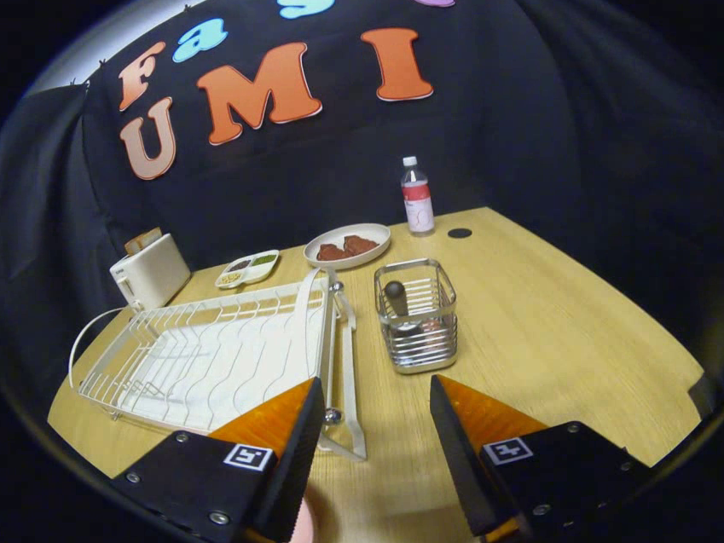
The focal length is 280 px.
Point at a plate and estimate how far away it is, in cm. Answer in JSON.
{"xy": [375, 232], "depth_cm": 64.7}
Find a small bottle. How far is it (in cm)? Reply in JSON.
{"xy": [414, 182], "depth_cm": 55.9}
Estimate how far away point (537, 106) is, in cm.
58.2
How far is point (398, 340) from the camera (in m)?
0.248
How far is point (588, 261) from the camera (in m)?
0.771
